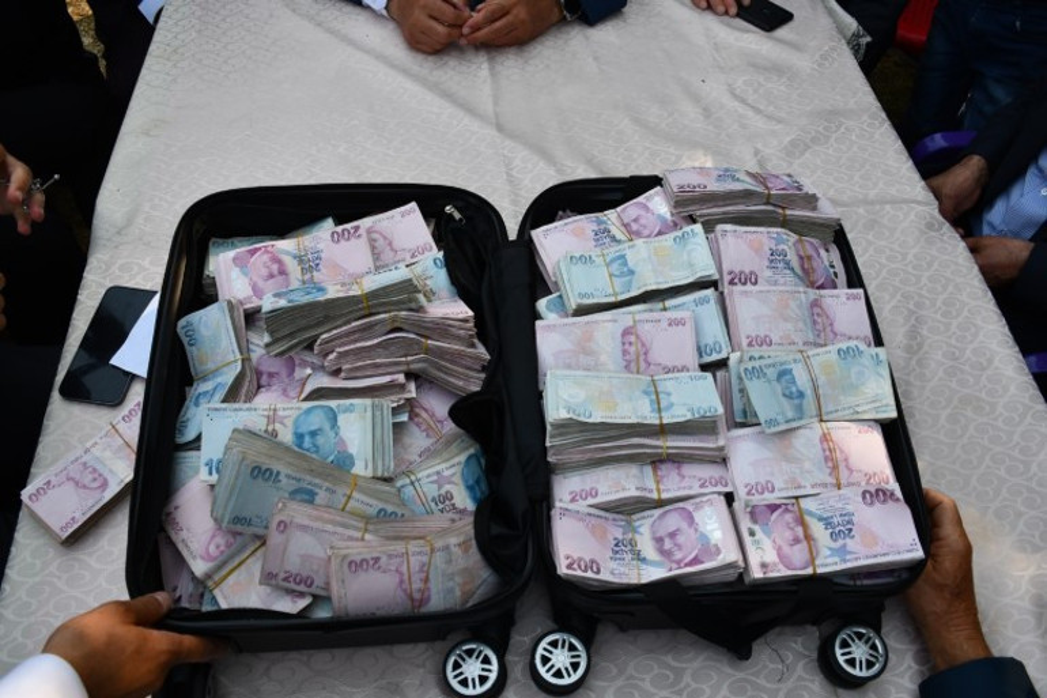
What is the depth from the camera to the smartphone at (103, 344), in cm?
88.2
